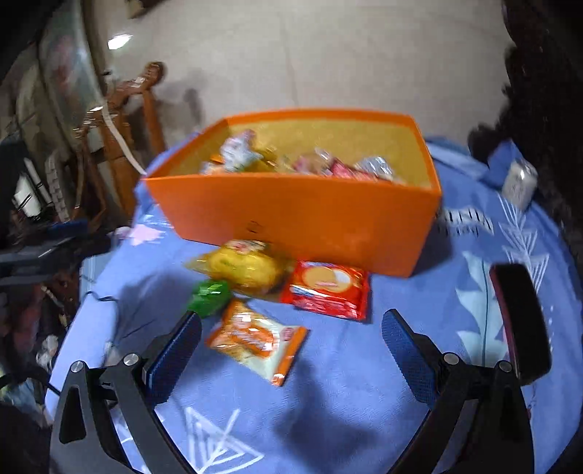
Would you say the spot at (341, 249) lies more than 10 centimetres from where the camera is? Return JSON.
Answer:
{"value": true}
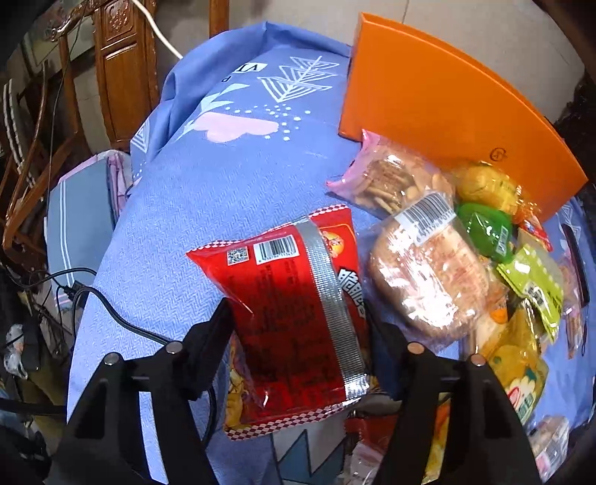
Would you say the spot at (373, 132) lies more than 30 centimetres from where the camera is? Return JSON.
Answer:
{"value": false}
